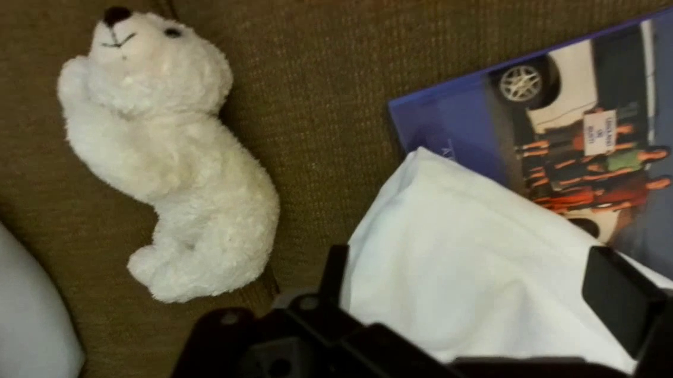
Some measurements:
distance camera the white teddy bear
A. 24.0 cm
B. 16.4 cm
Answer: A
